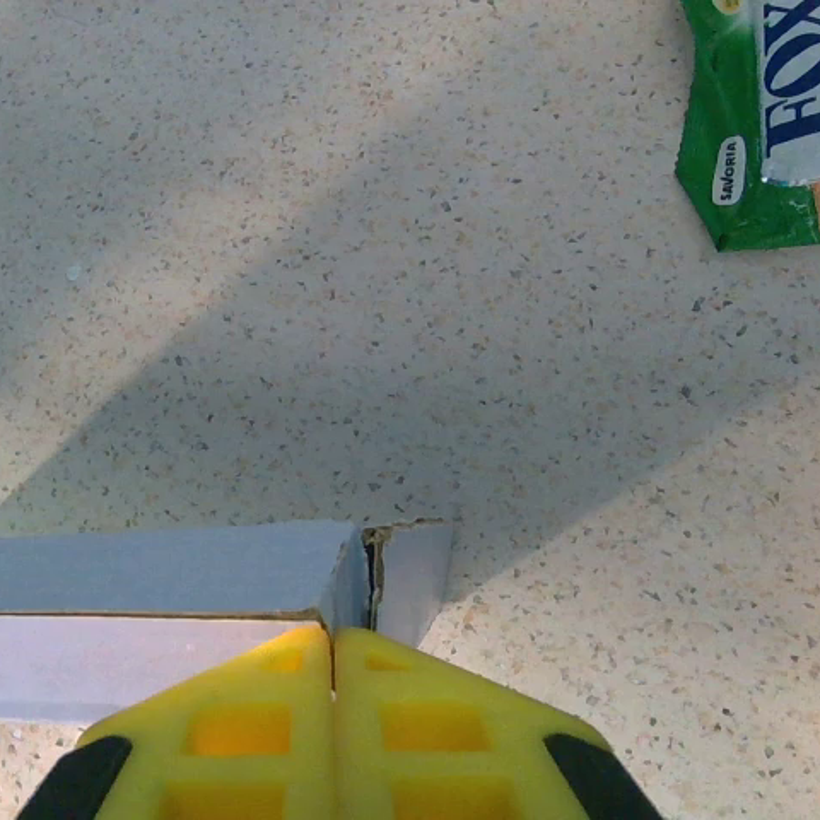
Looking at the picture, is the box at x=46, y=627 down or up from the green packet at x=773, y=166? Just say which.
Down
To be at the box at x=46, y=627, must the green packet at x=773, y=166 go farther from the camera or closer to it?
Closer
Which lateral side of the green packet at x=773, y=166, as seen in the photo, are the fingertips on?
Left
